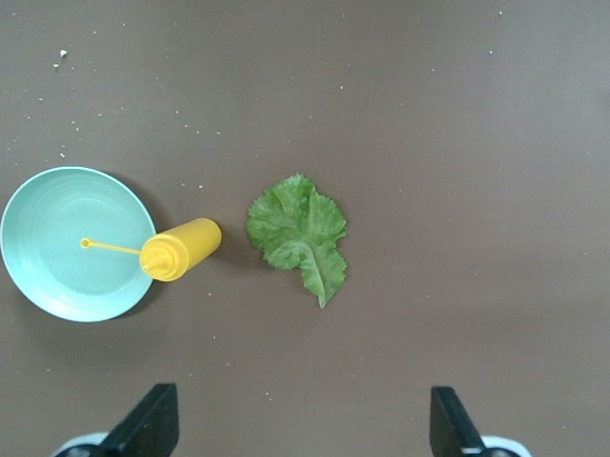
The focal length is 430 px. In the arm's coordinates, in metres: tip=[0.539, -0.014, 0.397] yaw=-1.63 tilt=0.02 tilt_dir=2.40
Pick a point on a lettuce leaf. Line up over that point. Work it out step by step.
Lettuce leaf: at (295, 226)
Spot straight below the gripper: (329, 245)
Offset right in the picture ≈ -0.043 m
Offset up in the picture ≈ 0.027 m
Picture right, in the arm's axes = (cos(yaw), sin(yaw)) = (cos(-1.63), sin(-1.63)) = (-0.059, -0.998)
Picture up, in the arm's axes = (-sin(yaw), cos(yaw)) = (0.998, -0.059)
Move = offset right × picture right + offset up × picture up = -0.043 × (-0.059, -0.998) + 0.027 × (0.998, -0.059) = (0.029, 0.041) m
New position = tip + move = (0.539, -0.014) + (0.029, 0.041) = (0.568, 0.027) m
Distance to move = √(0.029² + 0.041²) = 0.050 m
Already lined up (within 0.02 m)? 0.050 ≥ 0.02, so no
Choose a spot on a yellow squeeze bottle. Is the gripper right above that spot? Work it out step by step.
Yellow squeeze bottle: at (171, 251)
Spot straight below the gripper: (329, 245)
Offset right in the picture ≈ -0.147 m
Offset up in the picture ≈ 0.017 m
Picture right, in the arm's axes = (cos(yaw), sin(yaw)) = (cos(-1.63), sin(-1.63)) = (-0.059, -0.998)
Picture up, in the arm's axes = (-sin(yaw), cos(yaw)) = (0.998, -0.059)
Move = offset right × picture right + offset up × picture up = -0.147 × (-0.059, -0.998) + 0.017 × (0.998, -0.059) = (0.026, 0.146) m
New position = tip + move = (0.539, -0.014) + (0.026, 0.146) = (0.565, 0.132) m
Distance to move = √(0.026² + 0.146²) = 0.148 m
Lined up (within 0.02 m)? 0.148 ≥ 0.02, so no
